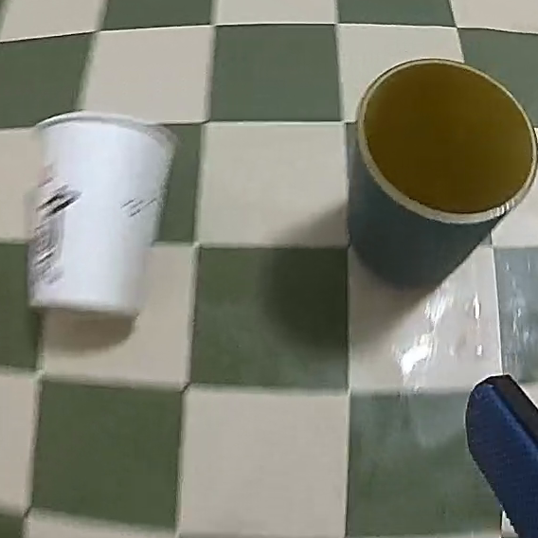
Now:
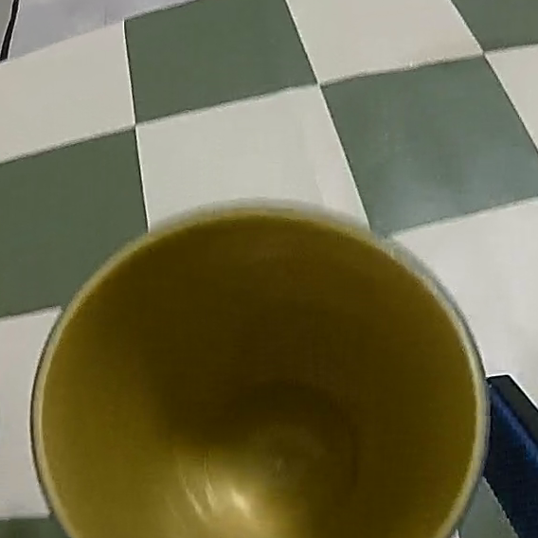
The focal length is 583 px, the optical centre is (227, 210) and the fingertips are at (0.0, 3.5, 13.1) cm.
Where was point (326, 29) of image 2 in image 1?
out of view
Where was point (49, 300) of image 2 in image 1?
[271, 117]
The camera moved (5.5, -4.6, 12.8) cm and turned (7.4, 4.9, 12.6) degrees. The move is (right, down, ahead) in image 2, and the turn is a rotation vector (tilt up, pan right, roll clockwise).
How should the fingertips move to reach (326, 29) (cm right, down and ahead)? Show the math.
Same point in image 1: out of view, so can't triangulate
Depth by eye ≈ 25.9 cm
Right of the camera ≈ 4.6 cm
Down from the camera ≈ -8.4 cm
Offset = (right, down, depth) - fingertips = (4.6, -8.4, 25.9) - (0.0, 3.5, 13.1) = (4.6, -11.9, 12.8) cm
Would the fingertips close on that exact spot? no
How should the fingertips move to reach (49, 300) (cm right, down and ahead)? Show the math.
Same point in image 1: (271, 117)
Lens distortion: small
Without the rotation = (271, 117) rotated by (-7.4, -4.9, -12.6) degrees = (208, 191)
Parallax in x = 208 - 49 = 159 px
Pixels from centre = 208 - 227 = -19 px
Depth = (focal length * move right - pixels from centre * move ahead) / parallax = (583 * 5.5 - (-19) * 12.8) / 159 = (3206.5 - (-243.2)) / 159 = 3449.7 / 159 = 21.7 cm
Right of the camera ≈ -6.9 cm
Down from the camera ≈ 3.5 cm
Offset = (right, down, depth) - fingertips = (-6.9, 3.5, 21.7) - (0.0, 3.5, 13.1) = (-6.9, 0.0, 8.6) cm
Would the fingertips close on that exact spot? no
